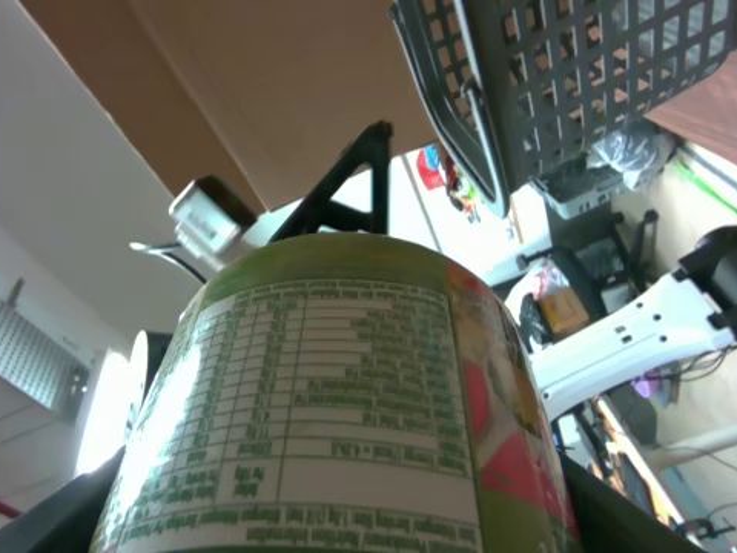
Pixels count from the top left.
Q1. Find the distance between the spot at <508, 135> and the camera.
A1. approx. 45.4 cm

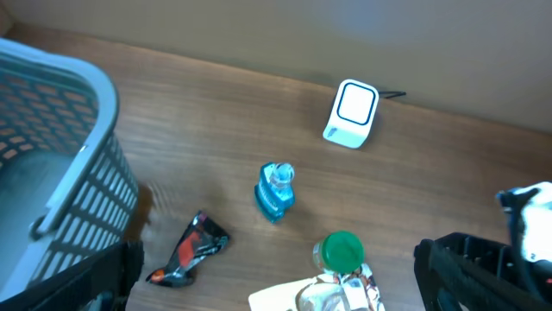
Q2. Find the distance between the spot at <275, 12> and the camera.
A2. approx. 55.8 cm

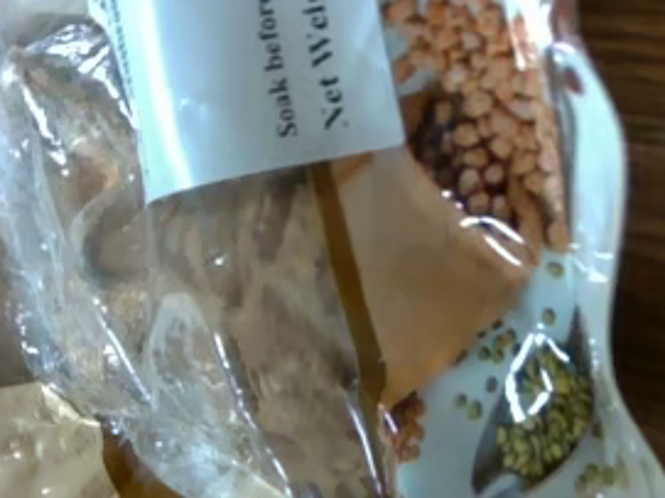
Q3. Find the distance between the spot at <18, 494> and the camera.
A3. approx. 12.7 cm

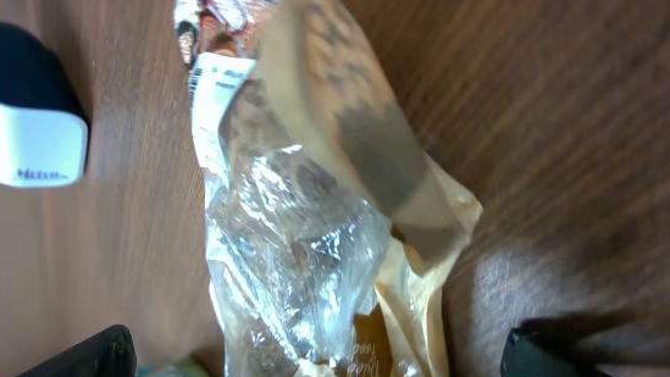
Q4. Find the distance between the spot at <170, 65> and the camera.
A4. approx. 18.7 cm

